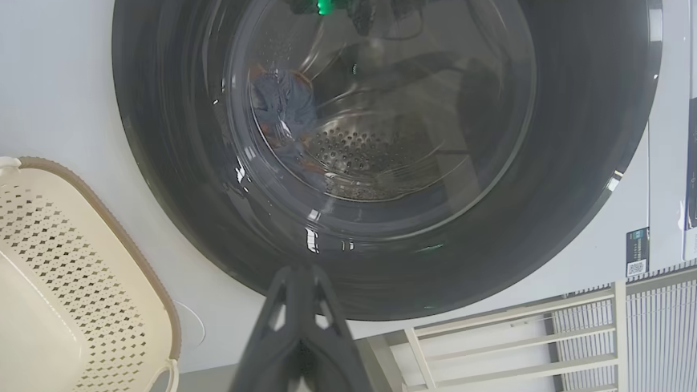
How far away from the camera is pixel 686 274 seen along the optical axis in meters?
1.472

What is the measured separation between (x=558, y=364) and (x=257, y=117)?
185.4 centimetres

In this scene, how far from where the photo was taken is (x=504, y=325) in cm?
168.1

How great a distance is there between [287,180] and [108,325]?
1.040 ft

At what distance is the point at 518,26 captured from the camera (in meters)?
0.368

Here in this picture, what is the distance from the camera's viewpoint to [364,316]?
1.528 feet

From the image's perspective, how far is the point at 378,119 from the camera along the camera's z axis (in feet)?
1.403

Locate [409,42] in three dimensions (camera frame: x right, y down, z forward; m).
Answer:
(0.057, -0.144, 0.393)

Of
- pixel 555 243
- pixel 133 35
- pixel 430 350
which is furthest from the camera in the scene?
pixel 430 350

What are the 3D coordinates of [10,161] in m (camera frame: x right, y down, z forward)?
(-0.314, -0.034, 0.337)

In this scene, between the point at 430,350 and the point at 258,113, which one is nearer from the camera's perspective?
the point at 258,113

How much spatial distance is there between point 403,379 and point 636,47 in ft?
5.997

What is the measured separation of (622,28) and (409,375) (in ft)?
5.951

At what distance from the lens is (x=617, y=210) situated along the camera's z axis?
444 mm

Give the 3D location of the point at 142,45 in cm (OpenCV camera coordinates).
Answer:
(-18.4, -13.5, 34.7)

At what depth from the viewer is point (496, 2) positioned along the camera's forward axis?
366mm

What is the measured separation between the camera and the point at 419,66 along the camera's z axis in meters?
0.401

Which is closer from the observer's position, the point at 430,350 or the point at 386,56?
the point at 386,56

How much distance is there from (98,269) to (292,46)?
0.360 m

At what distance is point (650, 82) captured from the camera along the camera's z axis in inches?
13.58

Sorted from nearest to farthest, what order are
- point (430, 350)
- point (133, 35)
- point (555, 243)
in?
1. point (133, 35)
2. point (555, 243)
3. point (430, 350)

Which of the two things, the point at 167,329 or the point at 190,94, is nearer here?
the point at 190,94

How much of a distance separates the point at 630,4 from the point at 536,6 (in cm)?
6.6
